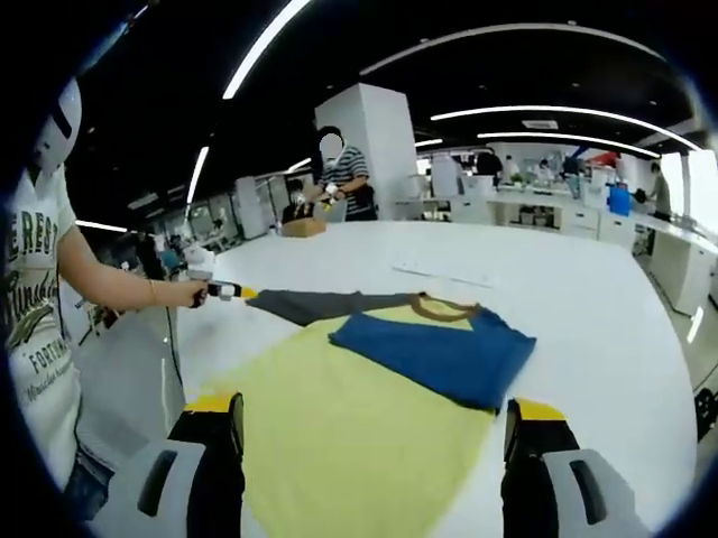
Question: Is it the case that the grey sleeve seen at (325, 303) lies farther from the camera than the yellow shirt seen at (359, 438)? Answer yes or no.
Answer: yes

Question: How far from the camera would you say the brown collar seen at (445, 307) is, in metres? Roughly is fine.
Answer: 0.41 m

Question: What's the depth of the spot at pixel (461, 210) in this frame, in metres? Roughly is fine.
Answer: 2.21 m

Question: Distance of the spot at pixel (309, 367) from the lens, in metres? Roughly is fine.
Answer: 0.33 m

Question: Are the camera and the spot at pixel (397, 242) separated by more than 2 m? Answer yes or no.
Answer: no

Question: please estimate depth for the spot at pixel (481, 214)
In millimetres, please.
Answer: 2113 mm

